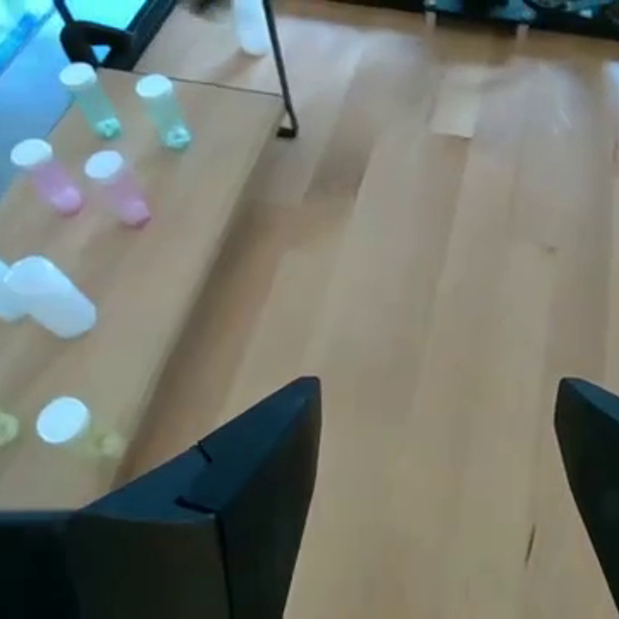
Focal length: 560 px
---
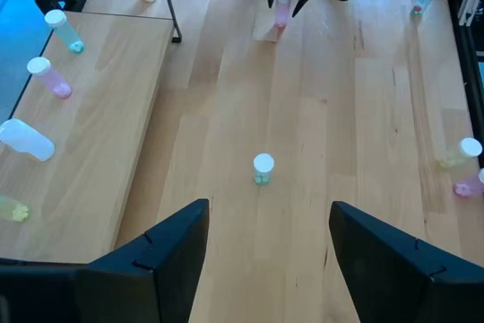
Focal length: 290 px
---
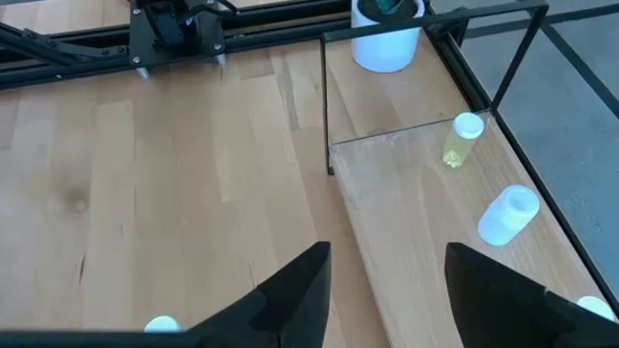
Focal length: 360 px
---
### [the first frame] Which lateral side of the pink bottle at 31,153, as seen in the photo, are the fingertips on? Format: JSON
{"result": "right"}

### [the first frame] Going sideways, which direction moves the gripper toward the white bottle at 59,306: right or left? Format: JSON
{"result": "left"}

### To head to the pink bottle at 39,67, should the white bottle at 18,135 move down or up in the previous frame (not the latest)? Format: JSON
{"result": "up"}

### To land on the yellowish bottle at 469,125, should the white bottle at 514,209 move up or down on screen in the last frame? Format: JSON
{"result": "up"}

